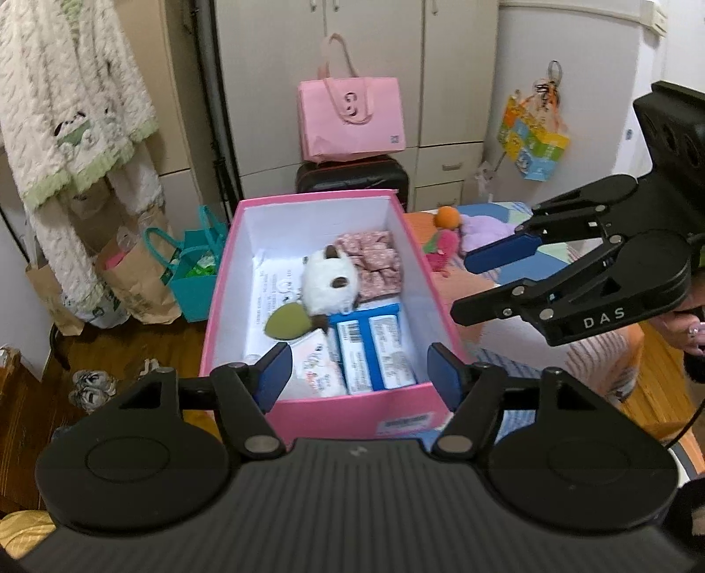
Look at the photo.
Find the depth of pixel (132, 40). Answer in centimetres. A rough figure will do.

Depth: 67 centimetres.

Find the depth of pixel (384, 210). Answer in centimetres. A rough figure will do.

Depth: 44 centimetres.

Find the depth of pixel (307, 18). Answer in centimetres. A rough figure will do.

Depth: 78 centimetres.

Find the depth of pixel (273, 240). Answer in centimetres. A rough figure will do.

Depth: 45 centimetres.

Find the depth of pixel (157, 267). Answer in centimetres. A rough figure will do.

Depth: 92 centimetres.

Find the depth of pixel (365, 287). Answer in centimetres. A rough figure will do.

Depth: 41 centimetres.

